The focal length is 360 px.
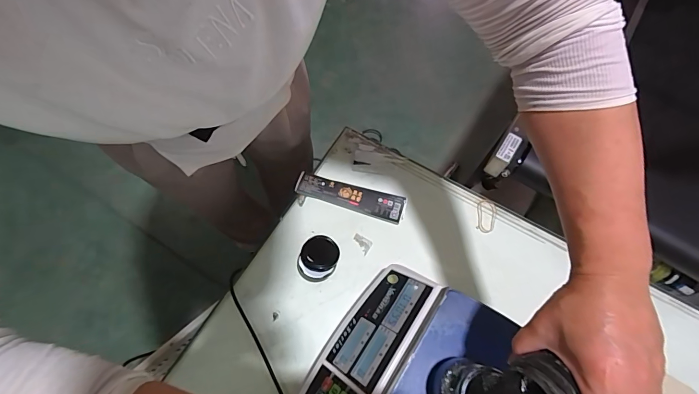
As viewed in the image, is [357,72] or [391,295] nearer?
[391,295]

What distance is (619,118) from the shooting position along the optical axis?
0.244 m

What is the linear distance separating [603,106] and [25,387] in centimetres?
37.2

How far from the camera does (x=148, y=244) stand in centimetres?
119.3

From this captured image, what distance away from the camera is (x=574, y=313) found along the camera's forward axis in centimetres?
26.6

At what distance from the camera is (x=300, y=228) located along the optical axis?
0.593m

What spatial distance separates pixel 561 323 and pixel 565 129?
14.7 cm

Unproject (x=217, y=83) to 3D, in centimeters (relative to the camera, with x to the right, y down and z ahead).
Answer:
(-10.1, -8.7, 27.2)

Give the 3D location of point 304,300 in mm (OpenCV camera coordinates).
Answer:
(-69, 159, 545)

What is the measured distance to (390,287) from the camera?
0.494m

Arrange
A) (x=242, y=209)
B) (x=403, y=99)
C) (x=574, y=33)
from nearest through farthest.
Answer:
(x=574, y=33) → (x=242, y=209) → (x=403, y=99)

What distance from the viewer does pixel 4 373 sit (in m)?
0.168

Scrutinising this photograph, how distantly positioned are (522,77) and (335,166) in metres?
0.395

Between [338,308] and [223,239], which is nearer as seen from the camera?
[338,308]

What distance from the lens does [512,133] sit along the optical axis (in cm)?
56.0

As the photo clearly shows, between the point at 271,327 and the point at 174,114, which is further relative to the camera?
the point at 271,327

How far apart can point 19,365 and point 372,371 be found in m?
0.342

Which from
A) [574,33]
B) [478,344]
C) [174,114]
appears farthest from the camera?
[478,344]

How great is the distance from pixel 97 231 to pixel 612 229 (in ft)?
4.655

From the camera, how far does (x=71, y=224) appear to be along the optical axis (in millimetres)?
1181

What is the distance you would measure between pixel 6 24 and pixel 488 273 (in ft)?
1.935

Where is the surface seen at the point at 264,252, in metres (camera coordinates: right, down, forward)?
(-0.138, 0.090, 0.578)

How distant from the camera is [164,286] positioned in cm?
108.4
